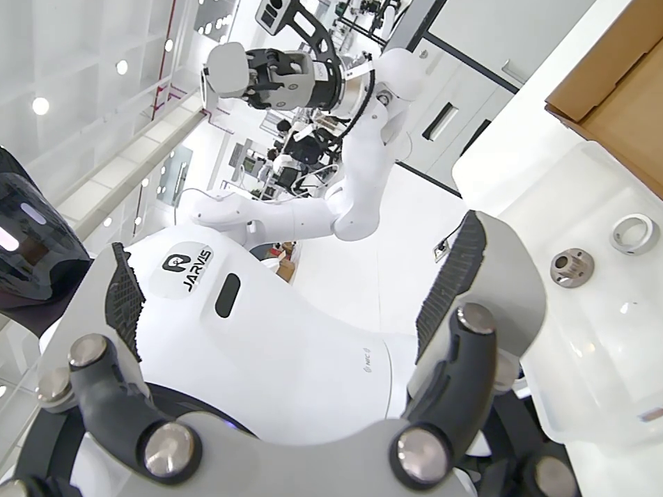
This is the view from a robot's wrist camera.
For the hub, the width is 55 mm.
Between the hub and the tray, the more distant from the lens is the hub.
